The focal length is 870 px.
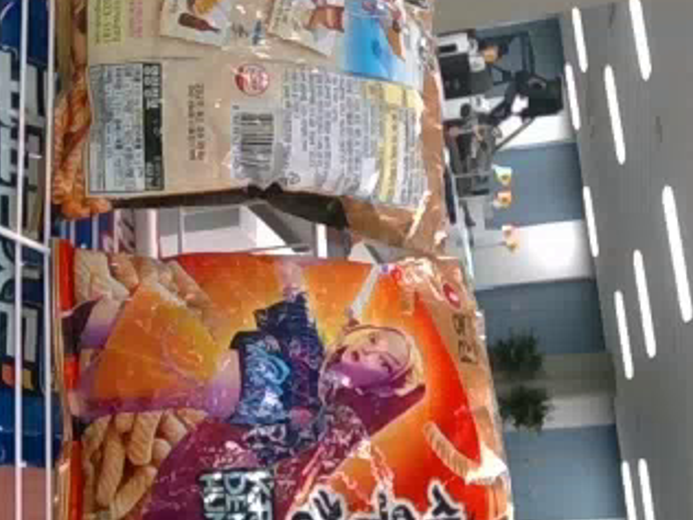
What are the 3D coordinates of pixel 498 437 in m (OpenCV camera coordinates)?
(0.073, 0.086, 0.424)

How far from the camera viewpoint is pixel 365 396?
0.390m

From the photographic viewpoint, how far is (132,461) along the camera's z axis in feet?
1.157

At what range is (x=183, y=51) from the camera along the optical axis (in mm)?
389

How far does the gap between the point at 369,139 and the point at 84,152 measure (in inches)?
5.25

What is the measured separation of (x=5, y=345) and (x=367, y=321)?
180 mm

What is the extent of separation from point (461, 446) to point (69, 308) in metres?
0.190

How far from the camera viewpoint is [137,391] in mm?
356

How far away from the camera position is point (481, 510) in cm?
40.4

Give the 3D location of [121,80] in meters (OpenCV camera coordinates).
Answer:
(-0.102, -0.081, 0.384)

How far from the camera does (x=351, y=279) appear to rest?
0.405 metres

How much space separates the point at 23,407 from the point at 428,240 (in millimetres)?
220

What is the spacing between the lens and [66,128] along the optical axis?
398 mm

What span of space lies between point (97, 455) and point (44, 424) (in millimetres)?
73

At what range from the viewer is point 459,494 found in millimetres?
399

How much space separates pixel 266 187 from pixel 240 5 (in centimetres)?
8.5

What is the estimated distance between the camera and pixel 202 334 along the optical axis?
0.369 metres

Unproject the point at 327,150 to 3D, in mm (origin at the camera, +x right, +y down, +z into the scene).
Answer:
(-9, -51, 404)
